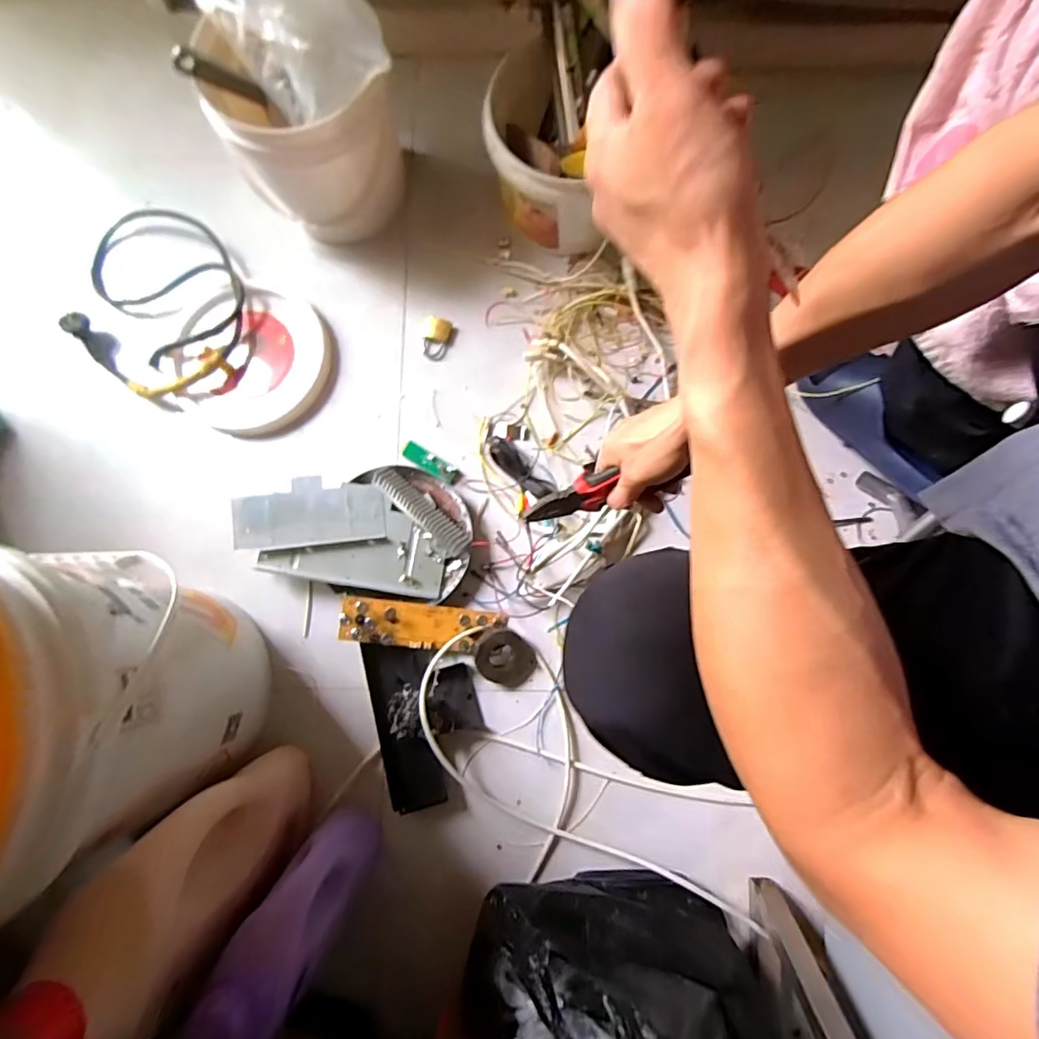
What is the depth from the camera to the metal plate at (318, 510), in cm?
72.8
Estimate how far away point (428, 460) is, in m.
0.75
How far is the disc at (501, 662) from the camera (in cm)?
70.1
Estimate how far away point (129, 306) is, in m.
0.77
